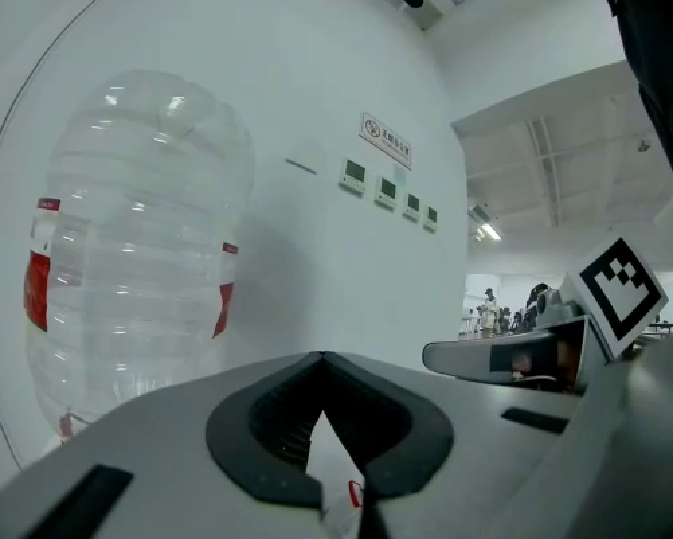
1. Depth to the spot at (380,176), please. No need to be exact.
Roughly 59 cm.
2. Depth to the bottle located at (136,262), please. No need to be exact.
Roughly 11 cm.
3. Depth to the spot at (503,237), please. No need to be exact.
Roughly 454 cm.
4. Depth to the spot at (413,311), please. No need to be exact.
Roughly 67 cm.
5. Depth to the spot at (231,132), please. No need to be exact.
Roughly 17 cm.
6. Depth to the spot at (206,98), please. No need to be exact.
Roughly 13 cm.
